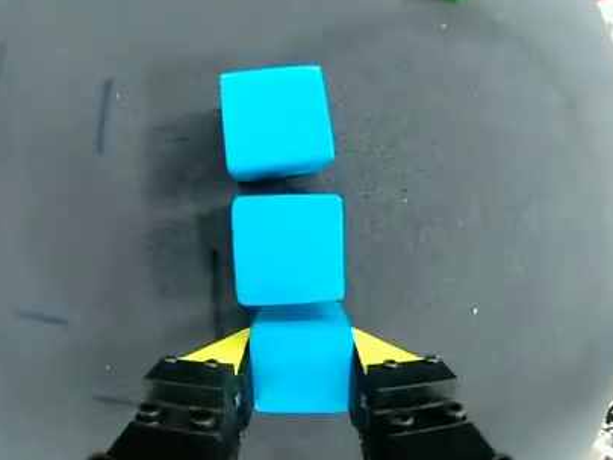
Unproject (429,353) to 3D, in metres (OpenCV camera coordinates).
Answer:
(0.054, 0.055, 0.126)

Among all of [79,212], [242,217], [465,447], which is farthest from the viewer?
[79,212]

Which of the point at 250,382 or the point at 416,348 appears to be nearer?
the point at 250,382

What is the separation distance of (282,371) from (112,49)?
0.469ft

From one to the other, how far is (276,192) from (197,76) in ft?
0.185

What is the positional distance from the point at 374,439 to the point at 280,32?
0.143m

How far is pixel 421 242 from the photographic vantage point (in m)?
0.123

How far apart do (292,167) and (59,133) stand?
10.4 cm

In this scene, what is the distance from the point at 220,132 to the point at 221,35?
4.3cm

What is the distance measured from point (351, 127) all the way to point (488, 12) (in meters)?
0.118

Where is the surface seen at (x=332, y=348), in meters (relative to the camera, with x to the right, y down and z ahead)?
(0.008, 0.035, 0.089)

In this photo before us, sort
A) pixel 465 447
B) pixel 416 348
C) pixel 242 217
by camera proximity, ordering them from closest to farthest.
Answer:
pixel 465 447 < pixel 242 217 < pixel 416 348

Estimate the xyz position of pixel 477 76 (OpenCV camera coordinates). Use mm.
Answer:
(84, -73, 125)

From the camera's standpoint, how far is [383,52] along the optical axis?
0.389 ft

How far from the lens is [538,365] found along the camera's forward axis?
0.453 ft

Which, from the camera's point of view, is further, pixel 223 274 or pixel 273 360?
pixel 223 274

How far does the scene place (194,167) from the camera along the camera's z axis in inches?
4.35

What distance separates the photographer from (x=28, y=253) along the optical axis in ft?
0.331

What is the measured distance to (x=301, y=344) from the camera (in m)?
0.089

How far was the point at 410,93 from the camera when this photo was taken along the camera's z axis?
0.121 metres

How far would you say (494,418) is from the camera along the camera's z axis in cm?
13.5

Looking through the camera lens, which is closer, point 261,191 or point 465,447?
point 465,447

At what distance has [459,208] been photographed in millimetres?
125
